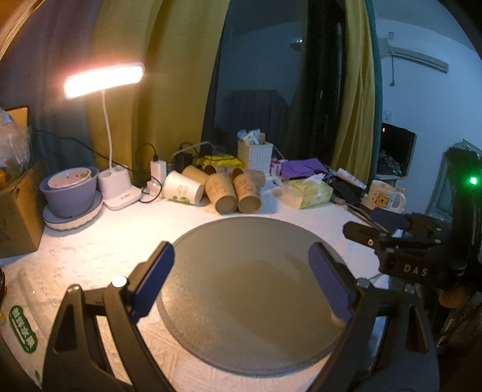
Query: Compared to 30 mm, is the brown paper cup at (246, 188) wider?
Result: yes
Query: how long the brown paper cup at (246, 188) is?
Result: about 100 mm
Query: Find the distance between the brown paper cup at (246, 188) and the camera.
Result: about 419 mm
